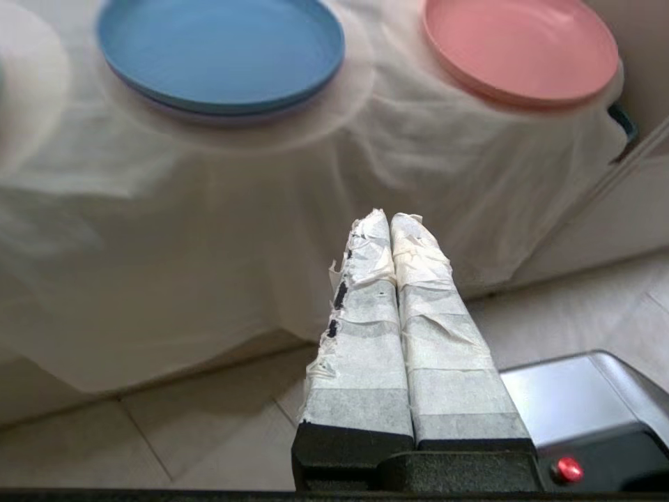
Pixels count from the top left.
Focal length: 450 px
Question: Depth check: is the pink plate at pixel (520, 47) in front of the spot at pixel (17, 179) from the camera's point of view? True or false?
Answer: False

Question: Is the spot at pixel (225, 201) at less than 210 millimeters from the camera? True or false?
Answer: False

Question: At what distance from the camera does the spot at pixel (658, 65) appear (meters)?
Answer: 0.440 meters

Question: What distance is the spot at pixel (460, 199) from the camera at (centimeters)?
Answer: 43.7 centimeters

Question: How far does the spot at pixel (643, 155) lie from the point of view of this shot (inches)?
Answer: 19.8 inches

